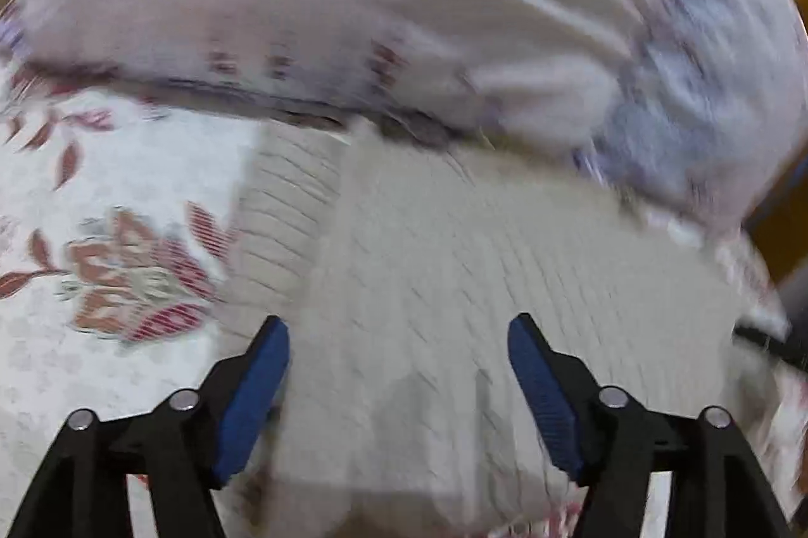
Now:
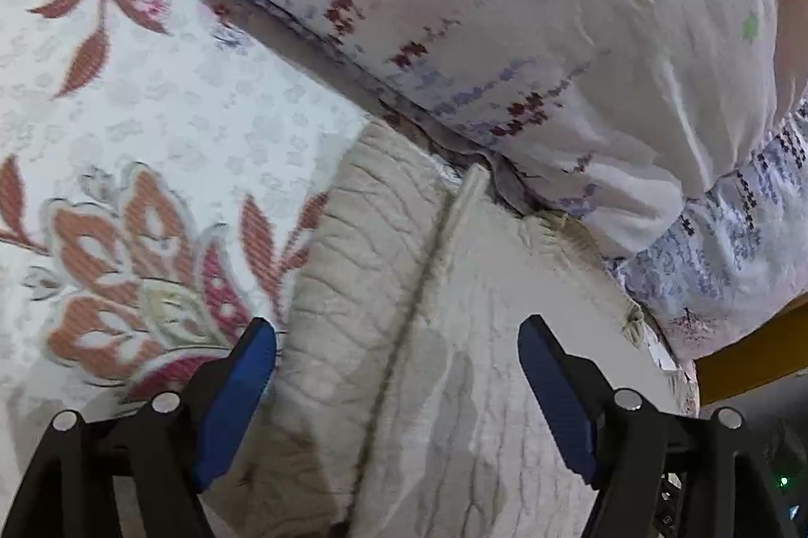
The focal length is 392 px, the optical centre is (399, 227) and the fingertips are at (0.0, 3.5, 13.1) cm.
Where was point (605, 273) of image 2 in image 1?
[569, 170]
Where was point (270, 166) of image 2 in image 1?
[204, 181]
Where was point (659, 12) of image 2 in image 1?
out of view
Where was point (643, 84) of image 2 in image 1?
out of view
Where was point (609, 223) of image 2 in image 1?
[540, 122]
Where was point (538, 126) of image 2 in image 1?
[405, 70]
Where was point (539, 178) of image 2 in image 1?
[444, 110]
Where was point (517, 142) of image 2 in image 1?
[399, 90]
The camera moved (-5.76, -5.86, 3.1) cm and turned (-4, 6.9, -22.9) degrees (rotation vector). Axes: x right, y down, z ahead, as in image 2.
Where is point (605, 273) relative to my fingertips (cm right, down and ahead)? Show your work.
In image 1: (569, 170)
Lens distortion: too large to triangulate
Estimated depth ≈ 31.4 cm
Right of the camera ≈ 18.5 cm
Down from the camera ≈ 4.1 cm
From the fingertips = (right, down, depth) − fingertips = (18.5, 4.1, 31.4) − (0.0, 3.5, 13.1) = (18.5, 0.6, 18.3) cm
Between the fingers? no
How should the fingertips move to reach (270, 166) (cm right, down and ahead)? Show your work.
In image 1: (204, 181)
Lens distortion: too large to triangulate
Estimated depth ≈ 14.9 cm
Right of the camera ≈ -5.2 cm
Down from the camera ≈ -2.4 cm
From the fingertips = (right, down, depth) − fingertips = (-5.2, -2.4, 14.9) − (0.0, 3.5, 13.1) = (-5.2, -5.9, 1.8) cm
Between the fingers? no
